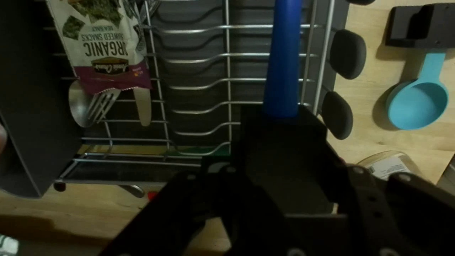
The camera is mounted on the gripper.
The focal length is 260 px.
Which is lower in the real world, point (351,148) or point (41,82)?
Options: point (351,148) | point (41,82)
point (351,148)
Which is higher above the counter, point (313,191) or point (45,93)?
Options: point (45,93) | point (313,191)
point (313,191)
